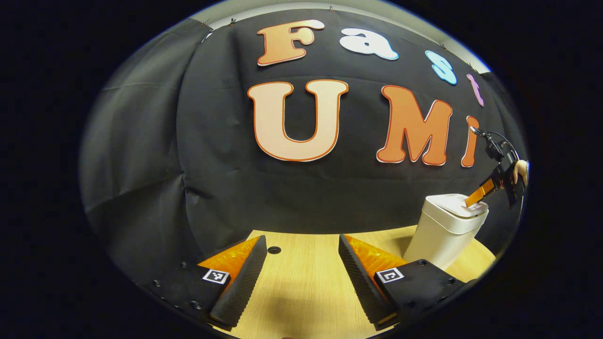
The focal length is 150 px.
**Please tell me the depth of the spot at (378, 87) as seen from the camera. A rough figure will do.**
38 cm.

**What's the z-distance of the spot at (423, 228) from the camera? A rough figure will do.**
33 cm.

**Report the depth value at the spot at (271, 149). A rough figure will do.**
50 cm.

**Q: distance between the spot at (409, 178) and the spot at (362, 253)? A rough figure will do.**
53 cm.

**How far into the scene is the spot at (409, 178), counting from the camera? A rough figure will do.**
48 cm.

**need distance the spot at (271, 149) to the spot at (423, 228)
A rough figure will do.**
59 cm.

